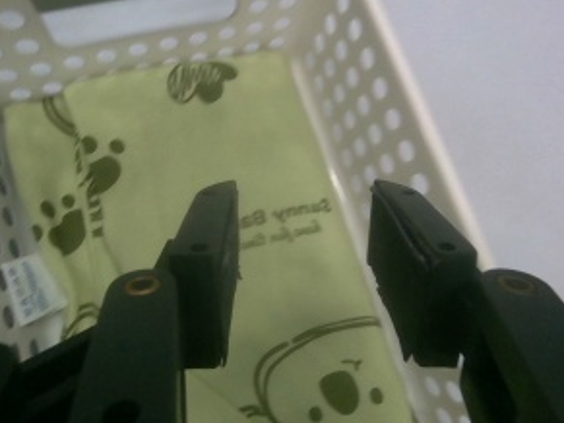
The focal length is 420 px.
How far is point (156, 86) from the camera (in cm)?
20.1
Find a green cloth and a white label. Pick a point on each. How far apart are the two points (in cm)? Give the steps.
Green cloth: at (154, 132), depth ≈ 19.5 cm
White label: at (35, 297), depth ≈ 18.3 cm
Difference in the image plane ≈ 8.9 cm
Depth difference = 19.5 - 18.3 = 1.2 cm
Total distance = √(difference in the image plane² + depth difference²) = √(8.9² + 1.2²) = 9.0 cm
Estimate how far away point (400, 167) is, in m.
0.170
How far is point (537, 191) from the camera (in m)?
0.249
